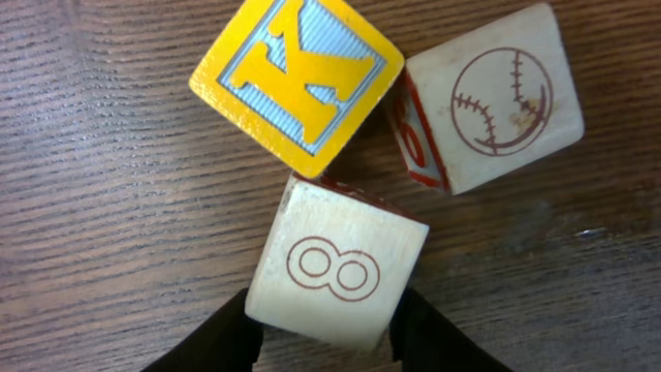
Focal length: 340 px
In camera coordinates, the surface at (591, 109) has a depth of 10 cm.
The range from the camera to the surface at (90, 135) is 9 cm.
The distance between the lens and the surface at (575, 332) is 11 cm.
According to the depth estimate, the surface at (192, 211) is 9 cm from the camera.
